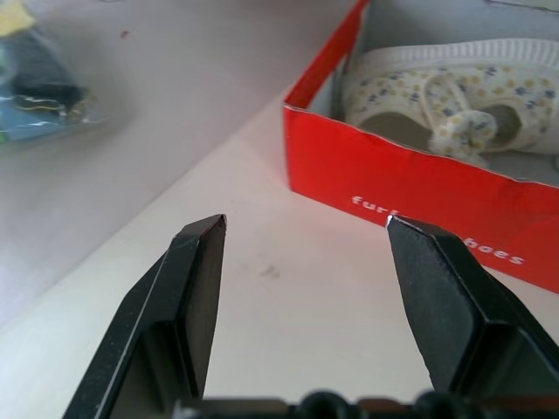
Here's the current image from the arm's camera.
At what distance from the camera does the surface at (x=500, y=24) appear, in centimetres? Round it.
The surface at (x=500, y=24) sits about 23 cm away.
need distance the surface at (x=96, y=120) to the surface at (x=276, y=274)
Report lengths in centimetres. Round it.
~22 cm
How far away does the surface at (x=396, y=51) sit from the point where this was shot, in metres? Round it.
Estimated at 0.24 m.
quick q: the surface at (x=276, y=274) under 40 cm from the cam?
Yes
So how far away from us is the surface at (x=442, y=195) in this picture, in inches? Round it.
7 in from the camera.
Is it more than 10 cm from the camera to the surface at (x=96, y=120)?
Yes
